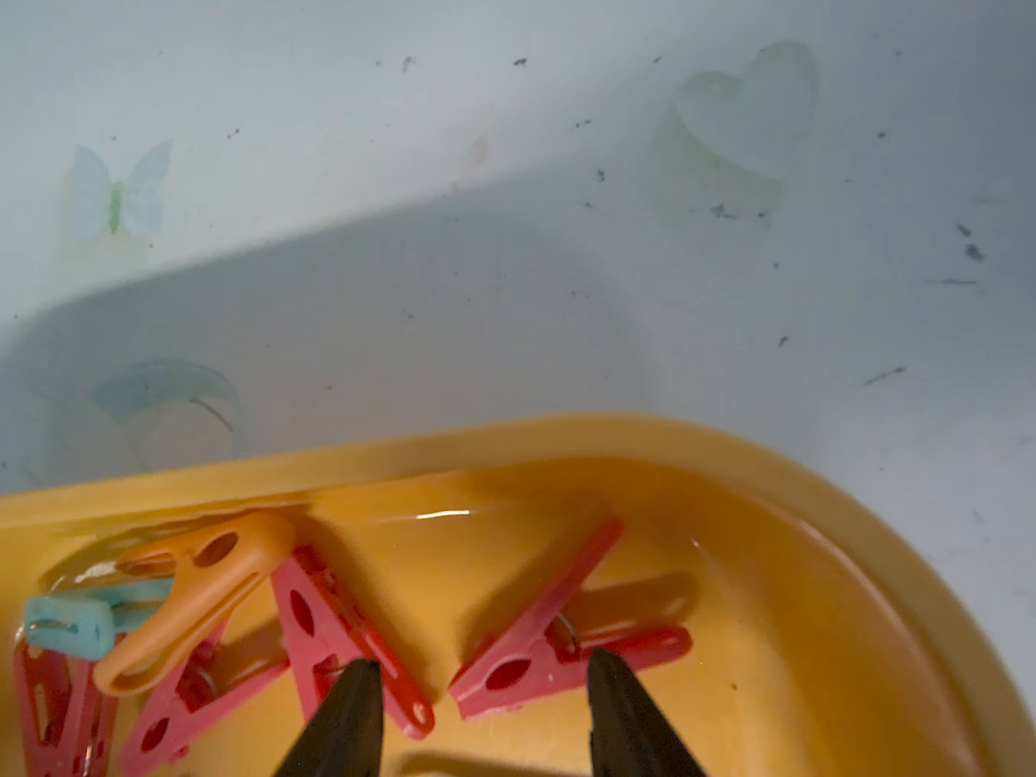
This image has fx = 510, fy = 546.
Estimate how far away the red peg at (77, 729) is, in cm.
13.5
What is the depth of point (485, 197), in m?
0.151
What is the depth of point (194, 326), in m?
0.171
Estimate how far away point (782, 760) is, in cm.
10.8
